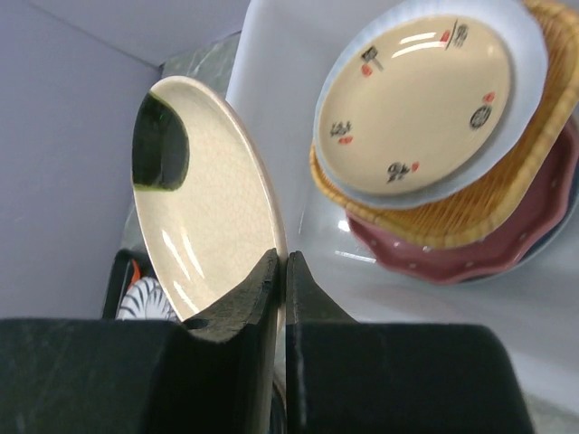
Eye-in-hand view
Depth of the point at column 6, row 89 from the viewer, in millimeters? 608mm
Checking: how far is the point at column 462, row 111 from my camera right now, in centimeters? 25.5cm
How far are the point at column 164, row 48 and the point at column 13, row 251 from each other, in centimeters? 47.7cm
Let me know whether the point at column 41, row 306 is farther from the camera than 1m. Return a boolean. False
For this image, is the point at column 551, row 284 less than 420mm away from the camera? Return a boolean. True
